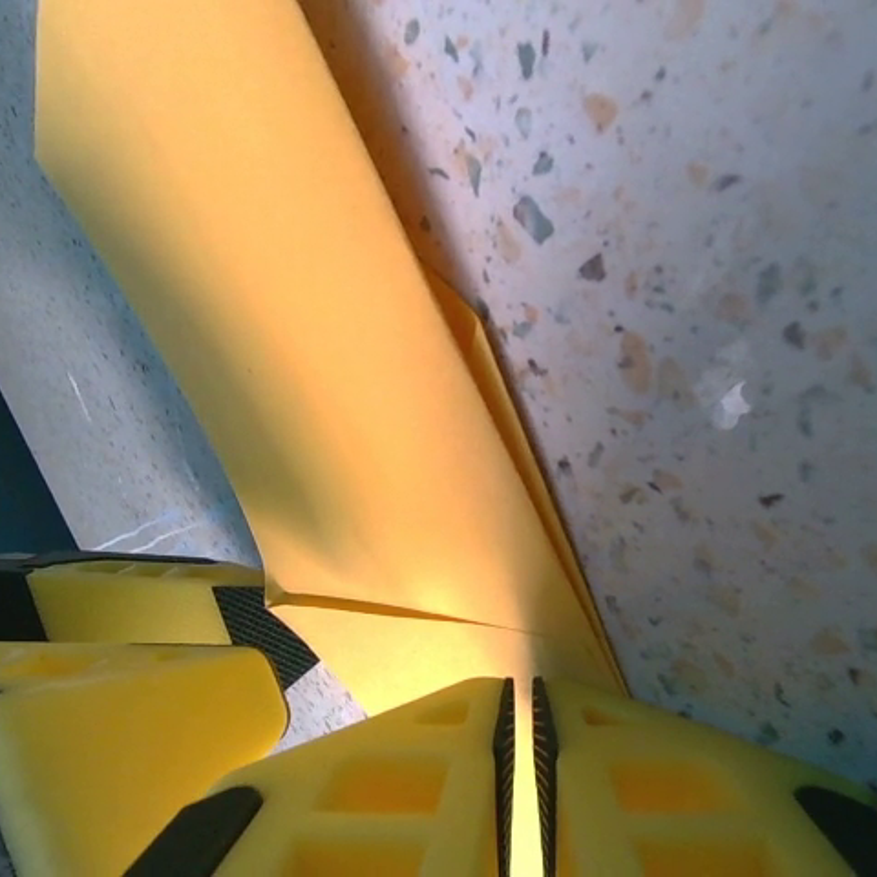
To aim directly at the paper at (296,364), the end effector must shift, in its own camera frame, up.
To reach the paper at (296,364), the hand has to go left.
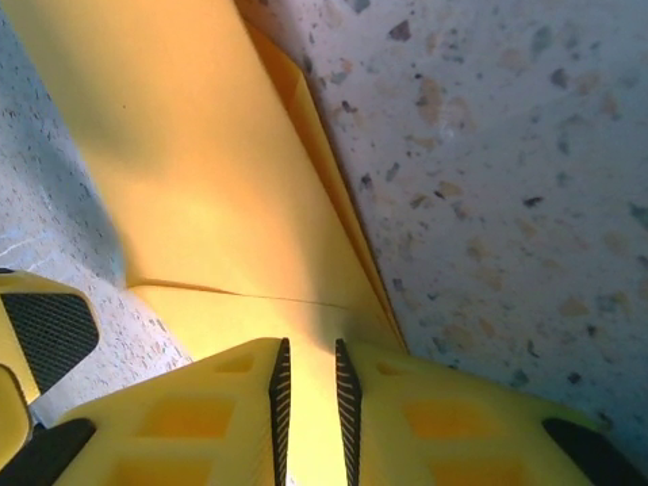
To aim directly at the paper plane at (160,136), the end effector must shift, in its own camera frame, up.
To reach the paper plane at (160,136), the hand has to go left.
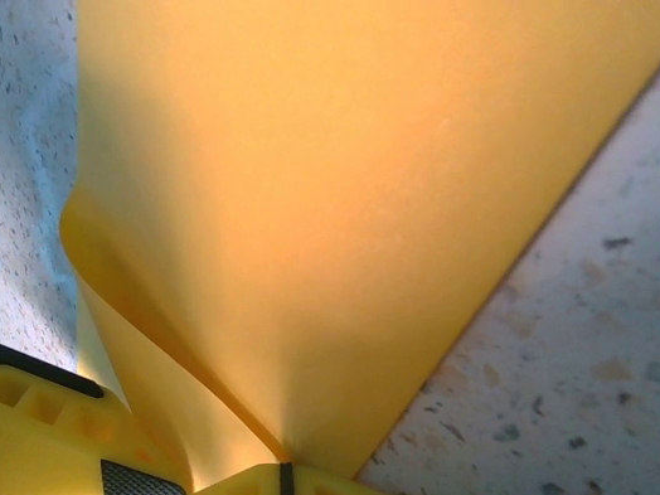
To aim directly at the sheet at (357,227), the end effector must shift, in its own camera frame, up.
